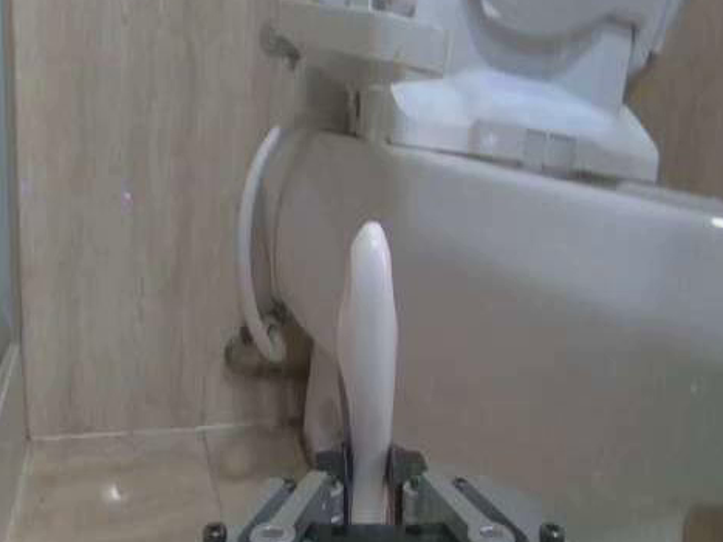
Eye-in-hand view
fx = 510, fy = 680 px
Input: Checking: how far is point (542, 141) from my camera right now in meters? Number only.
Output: 0.598
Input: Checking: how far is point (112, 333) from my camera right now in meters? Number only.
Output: 0.652
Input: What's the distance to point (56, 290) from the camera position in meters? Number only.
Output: 0.620
